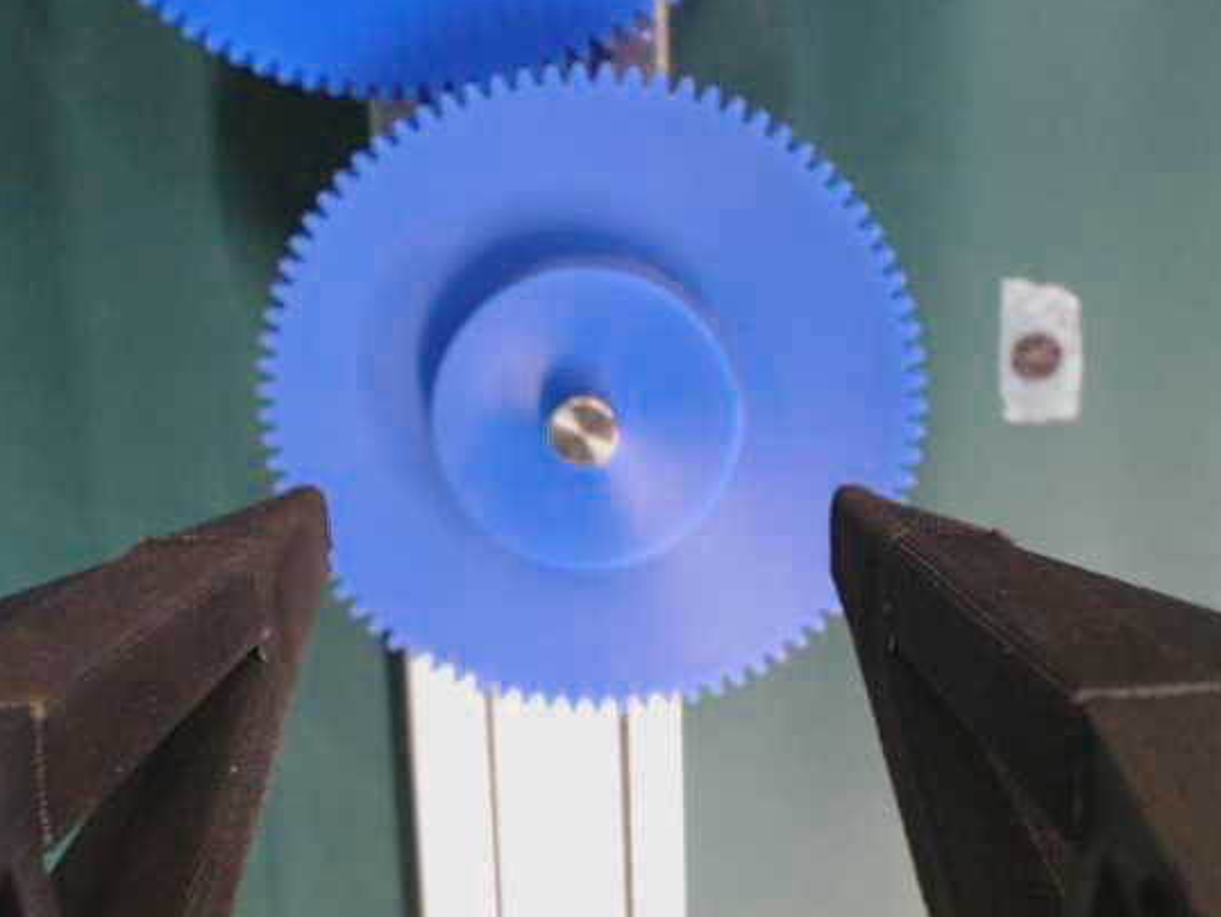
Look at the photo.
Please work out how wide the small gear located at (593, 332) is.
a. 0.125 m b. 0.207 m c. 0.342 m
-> a. 0.125 m
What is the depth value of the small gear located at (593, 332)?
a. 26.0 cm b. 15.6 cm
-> a. 26.0 cm
